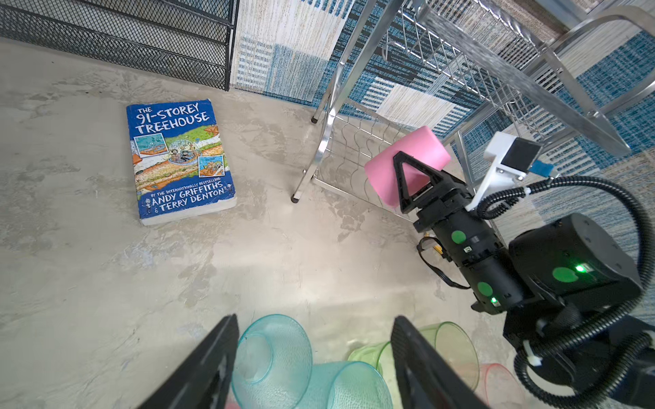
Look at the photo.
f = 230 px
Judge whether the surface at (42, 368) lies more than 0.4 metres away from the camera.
no
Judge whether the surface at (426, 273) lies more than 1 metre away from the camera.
no
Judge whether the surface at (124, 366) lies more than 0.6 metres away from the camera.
no
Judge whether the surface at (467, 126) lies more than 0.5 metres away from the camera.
yes
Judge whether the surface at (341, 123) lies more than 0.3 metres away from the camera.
yes
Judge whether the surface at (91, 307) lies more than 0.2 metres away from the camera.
yes
